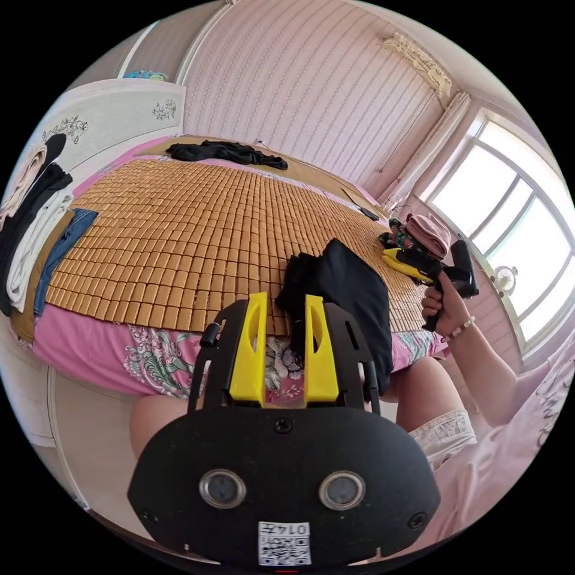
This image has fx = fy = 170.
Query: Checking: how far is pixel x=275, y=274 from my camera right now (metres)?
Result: 0.392m.
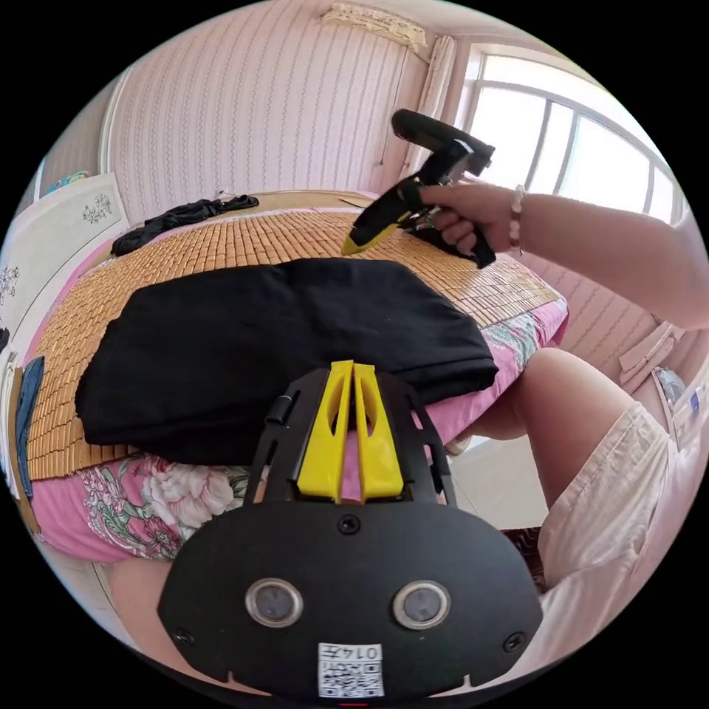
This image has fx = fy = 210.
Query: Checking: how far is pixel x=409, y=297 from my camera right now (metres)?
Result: 0.346m.
